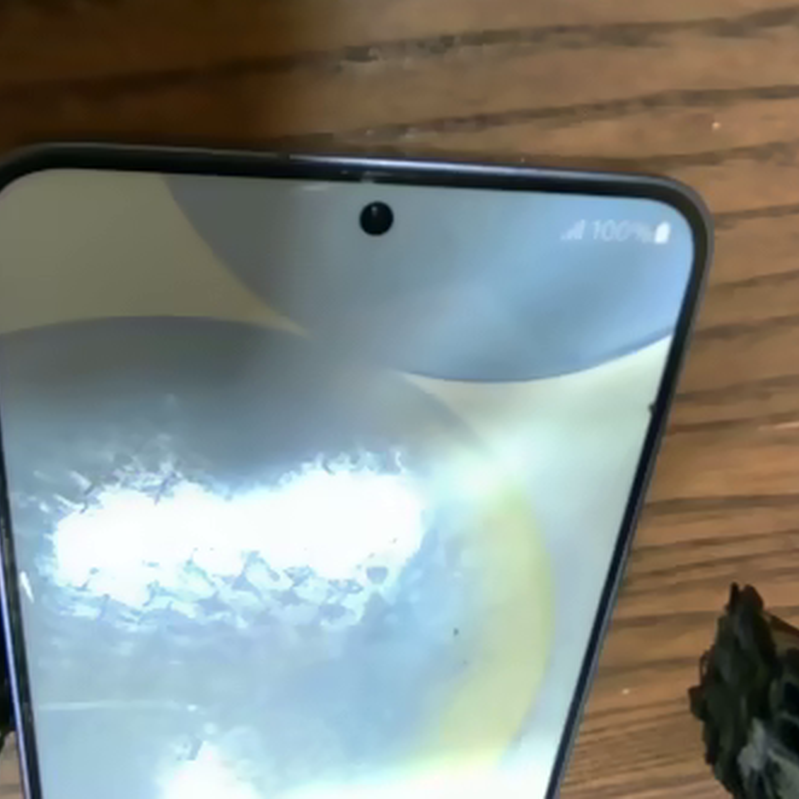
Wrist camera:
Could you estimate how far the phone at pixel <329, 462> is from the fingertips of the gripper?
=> About 2.4 cm straight-line.
